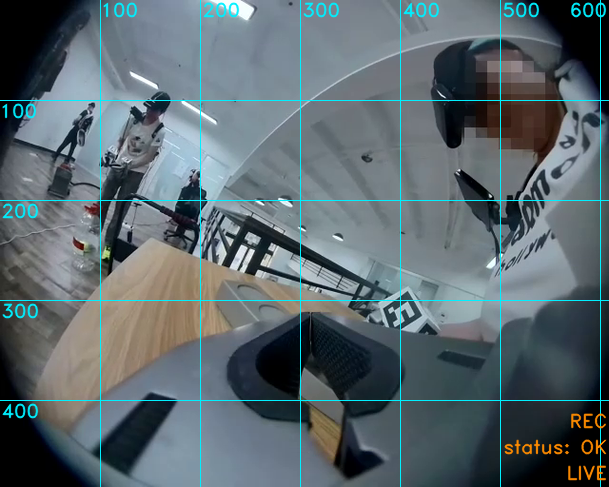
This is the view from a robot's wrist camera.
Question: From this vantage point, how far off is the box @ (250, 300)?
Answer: Somewhere near 0.30 metres.

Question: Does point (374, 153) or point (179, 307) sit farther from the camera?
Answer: Looks like point (374, 153).

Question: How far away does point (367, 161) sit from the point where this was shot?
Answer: Close to 2.18 metres.

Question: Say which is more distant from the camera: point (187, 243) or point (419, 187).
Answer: Point (419, 187), by depth.

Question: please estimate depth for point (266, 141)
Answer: It's 1.83 metres away.

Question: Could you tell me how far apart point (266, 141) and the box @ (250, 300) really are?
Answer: The distance is about 2.29 metres.

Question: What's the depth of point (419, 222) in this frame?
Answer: 3.95 metres or so.

